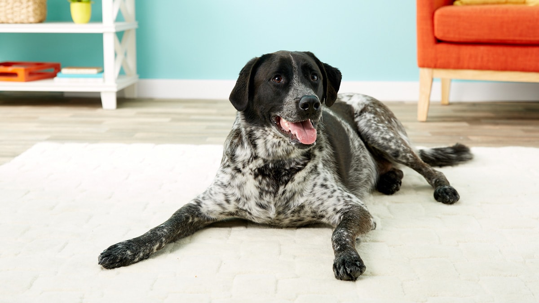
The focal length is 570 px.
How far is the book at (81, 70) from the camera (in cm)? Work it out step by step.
Edges: (61, 70), (102, 70)
Physical span ≈ 32.2 cm
Span in pixels = 102 - 61 = 41 px
Distance from the camera = focal length · physical span / span in pixels = 570 · 32.2 / 41 = 447.7 cm
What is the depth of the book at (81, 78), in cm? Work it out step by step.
Edges: (54, 77), (103, 77)
Physical span ≈ 37.9 cm
Span in pixels = 103 - 54 = 49 px
Distance from the camera = focal length · physical span / span in pixels = 570 · 37.9 / 49 = 440.9 cm
